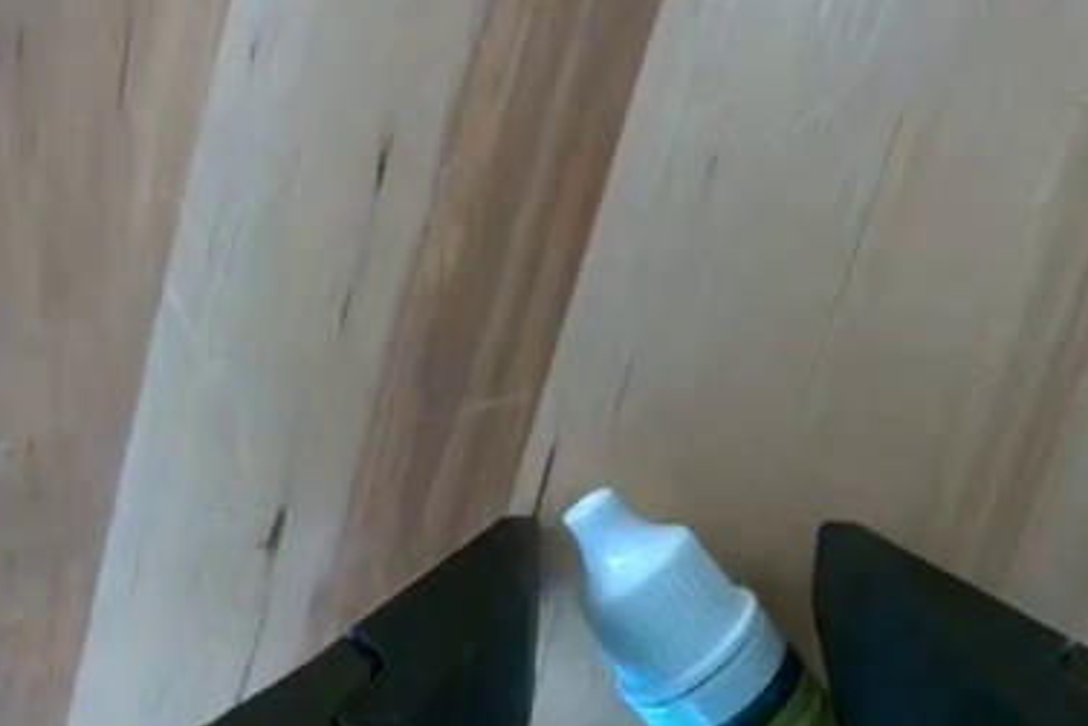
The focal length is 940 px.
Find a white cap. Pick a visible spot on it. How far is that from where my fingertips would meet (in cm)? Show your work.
Where the fingertips would meet: at (695, 572), depth: about 11.0 cm
White cap: at (690, 634), depth: about 9.6 cm
Forward = object depth - fingertip depth = 9.6 - 11.0 = -1.4 cm
Right of the fingertips: about -0.2 cm
Down from the fingertips: about 0.4 cm
Distance = sqrt(forward^2 + right^2 + down^2) = sqrt((-1.4)^2 + (-0.2)^2 + 0.4^2) = 1.5 cm
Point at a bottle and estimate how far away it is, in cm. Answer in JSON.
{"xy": [721, 689], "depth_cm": 9.6}
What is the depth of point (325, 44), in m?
0.097
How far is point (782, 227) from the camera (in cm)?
10.0
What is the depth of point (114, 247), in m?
0.101
